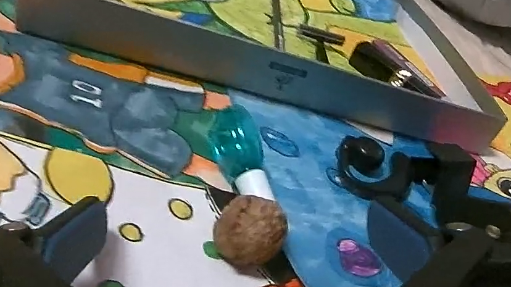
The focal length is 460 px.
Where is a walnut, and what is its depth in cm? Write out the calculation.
Pixel: (251, 227)
Edge pixels: (229, 262), (272, 200)
Size in the image = sqrt((272 - 229)^2 + (262 - 200)^2) = 75 px
Physical size ≈ 2.9 cm
Depth = focal length * physical size / size in the image = 460 * 2.9 / 75 = 17.8 cm
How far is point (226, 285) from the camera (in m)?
0.168
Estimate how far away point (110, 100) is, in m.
0.238
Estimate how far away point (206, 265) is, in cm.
17.3
